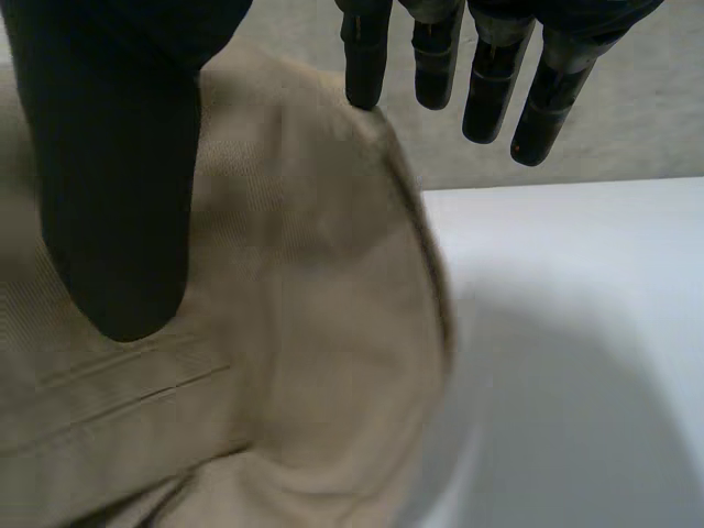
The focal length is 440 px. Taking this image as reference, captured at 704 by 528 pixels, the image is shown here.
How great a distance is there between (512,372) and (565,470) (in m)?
0.071

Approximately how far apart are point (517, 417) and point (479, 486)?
50 millimetres

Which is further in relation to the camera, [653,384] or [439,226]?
[439,226]

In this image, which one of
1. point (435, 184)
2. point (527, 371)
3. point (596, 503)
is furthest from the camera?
point (435, 184)

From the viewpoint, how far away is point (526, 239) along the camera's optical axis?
40.7 centimetres

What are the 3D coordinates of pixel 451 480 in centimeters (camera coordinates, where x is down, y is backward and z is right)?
(12.0, -23.5, 5.6)

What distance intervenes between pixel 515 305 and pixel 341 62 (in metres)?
0.368

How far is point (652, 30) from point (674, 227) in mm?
190

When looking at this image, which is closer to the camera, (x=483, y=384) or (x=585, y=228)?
(x=483, y=384)

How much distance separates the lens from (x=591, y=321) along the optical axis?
307 millimetres

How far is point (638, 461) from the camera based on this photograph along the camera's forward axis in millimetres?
222

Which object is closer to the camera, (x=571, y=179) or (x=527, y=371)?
(x=527, y=371)

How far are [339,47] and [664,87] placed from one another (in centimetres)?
34.9

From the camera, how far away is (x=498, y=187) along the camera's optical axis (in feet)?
1.664

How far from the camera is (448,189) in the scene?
0.540 m

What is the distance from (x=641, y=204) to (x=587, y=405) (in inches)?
9.93

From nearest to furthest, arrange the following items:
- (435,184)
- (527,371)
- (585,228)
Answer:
1. (527,371)
2. (585,228)
3. (435,184)

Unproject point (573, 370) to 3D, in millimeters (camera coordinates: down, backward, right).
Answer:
(71, -277, 145)

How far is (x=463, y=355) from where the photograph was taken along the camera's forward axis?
0.307m

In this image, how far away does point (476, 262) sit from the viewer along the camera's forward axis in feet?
1.292

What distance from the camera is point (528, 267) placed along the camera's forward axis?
372 millimetres

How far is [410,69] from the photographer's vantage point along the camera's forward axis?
0.501 metres

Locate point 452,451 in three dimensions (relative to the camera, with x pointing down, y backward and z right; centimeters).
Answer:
(11.1, -25.0, 6.0)
